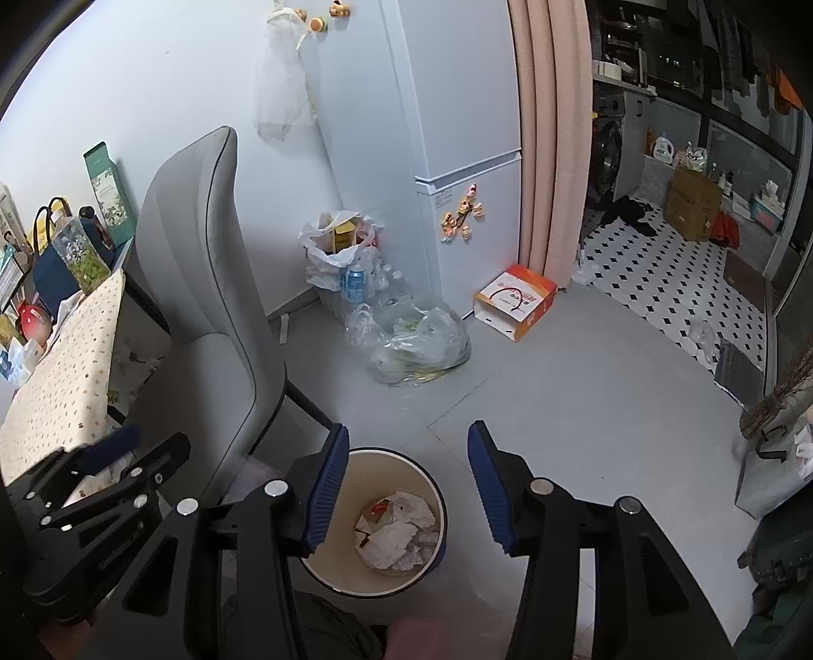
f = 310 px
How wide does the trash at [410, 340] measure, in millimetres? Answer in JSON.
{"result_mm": 331}
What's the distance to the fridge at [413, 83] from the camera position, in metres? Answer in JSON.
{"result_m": 0.504}
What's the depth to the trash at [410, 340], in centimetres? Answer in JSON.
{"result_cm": 90.7}
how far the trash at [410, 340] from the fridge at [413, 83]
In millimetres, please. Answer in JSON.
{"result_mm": 691}
